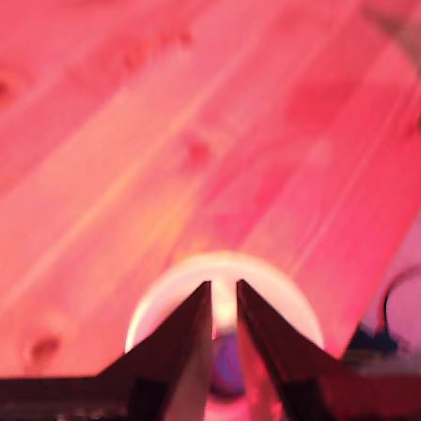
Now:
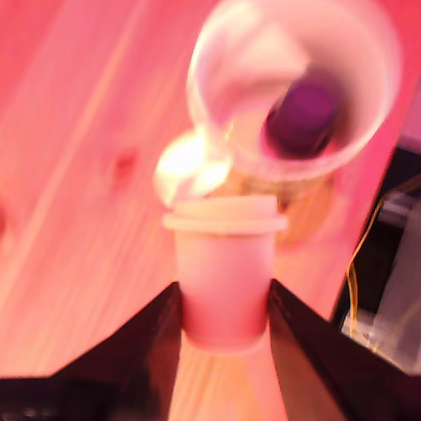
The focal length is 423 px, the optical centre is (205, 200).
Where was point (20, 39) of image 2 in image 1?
out of view
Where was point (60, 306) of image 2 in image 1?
out of view
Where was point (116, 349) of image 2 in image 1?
on the gripper
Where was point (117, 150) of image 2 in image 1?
[42, 332]
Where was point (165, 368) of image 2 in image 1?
on the gripper
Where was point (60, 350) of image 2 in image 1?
out of view
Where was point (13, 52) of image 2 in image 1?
out of view
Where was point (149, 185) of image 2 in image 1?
hidden
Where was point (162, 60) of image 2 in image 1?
[118, 247]
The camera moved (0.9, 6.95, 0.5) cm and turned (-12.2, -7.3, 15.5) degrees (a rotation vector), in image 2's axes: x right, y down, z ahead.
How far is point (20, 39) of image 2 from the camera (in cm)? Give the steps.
Same point in image 1: out of view, so can't triangulate
Depth ≈ 27.7 cm
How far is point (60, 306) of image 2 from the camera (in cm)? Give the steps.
Same point in image 1: out of view, so can't triangulate
Depth ≈ 24.3 cm
